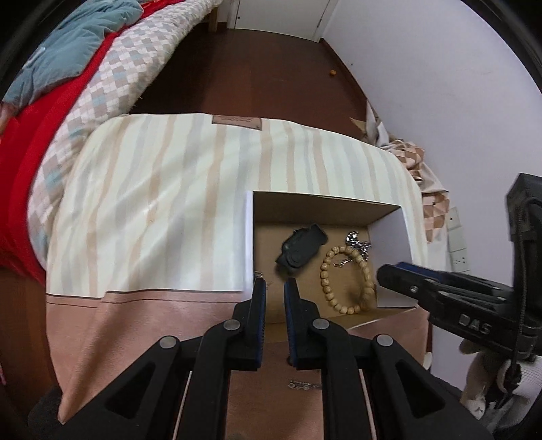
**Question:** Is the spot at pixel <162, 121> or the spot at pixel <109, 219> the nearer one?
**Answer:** Going with the spot at pixel <109, 219>.

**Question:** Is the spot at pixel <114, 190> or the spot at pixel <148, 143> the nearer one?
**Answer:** Going with the spot at pixel <114, 190>.

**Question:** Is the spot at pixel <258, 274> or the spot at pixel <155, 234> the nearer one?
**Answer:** Going with the spot at pixel <155, 234>.

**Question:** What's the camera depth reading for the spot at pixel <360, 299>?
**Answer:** 233 mm from the camera.

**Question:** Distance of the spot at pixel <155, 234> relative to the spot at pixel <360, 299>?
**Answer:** I'd say 246 mm.

